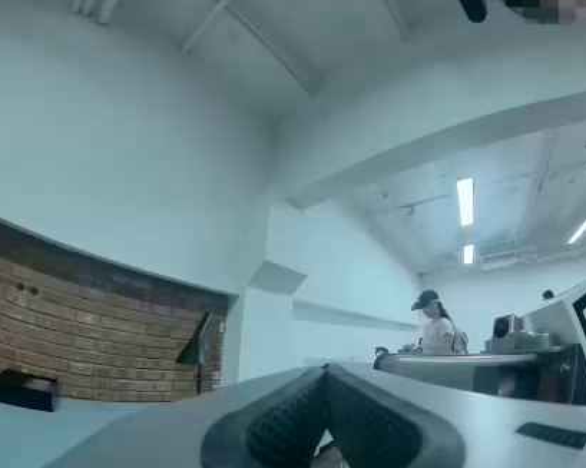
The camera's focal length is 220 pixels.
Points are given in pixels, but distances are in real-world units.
<question>How much distance lies between the point at <189, 183> and the point at <476, 251>, point to point?</question>
<answer>580cm</answer>
<question>In this photo, does the point at <189, 183> lie less than 60cm from the point the shot was taken from? Write 1 for yes and 0 for no.</question>
<answer>0</answer>
<question>Find the depth of the point at <303, 302>.</question>
<answer>175cm</answer>
